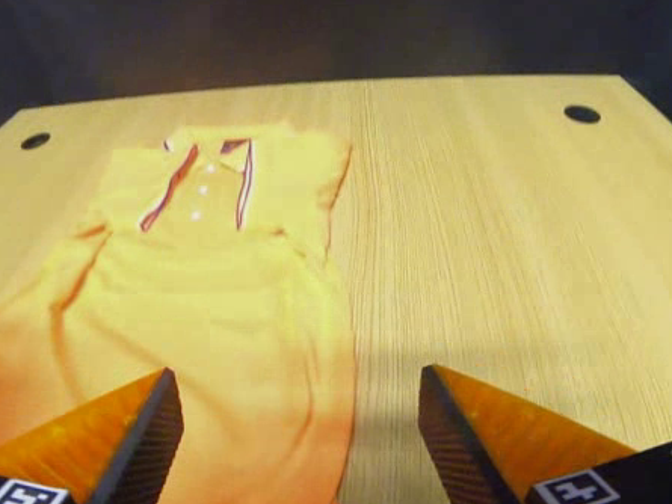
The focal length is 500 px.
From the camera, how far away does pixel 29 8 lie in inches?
22.55

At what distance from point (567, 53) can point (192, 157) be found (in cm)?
58.8

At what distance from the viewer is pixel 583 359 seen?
30.5 centimetres

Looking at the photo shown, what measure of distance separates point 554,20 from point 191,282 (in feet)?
2.12

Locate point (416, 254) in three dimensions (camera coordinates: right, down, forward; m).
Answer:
(0.067, 0.003, 0.404)

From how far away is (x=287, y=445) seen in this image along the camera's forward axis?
0.27 meters

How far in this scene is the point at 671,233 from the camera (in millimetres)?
383

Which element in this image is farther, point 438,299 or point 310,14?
point 310,14

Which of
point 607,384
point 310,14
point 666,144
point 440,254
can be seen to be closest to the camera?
point 607,384

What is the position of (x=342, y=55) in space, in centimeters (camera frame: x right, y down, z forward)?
(1.4, -33.0, 66.5)

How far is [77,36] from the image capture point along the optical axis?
24.61 inches

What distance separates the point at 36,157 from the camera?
0.59 metres

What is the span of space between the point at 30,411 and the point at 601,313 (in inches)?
16.49

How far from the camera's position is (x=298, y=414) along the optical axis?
0.29m

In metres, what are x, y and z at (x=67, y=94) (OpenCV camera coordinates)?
(-0.489, -0.312, 0.736)

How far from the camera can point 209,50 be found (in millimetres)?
660

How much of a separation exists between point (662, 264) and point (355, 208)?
295 mm

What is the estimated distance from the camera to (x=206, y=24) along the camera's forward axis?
0.62 m

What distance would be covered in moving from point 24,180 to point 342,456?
55.5 centimetres

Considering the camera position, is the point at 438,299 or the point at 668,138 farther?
the point at 668,138

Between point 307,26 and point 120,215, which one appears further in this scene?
point 307,26

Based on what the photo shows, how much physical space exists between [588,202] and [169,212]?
413mm

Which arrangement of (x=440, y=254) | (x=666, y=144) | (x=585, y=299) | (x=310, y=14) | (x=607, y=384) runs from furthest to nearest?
(x=310, y=14), (x=666, y=144), (x=440, y=254), (x=585, y=299), (x=607, y=384)
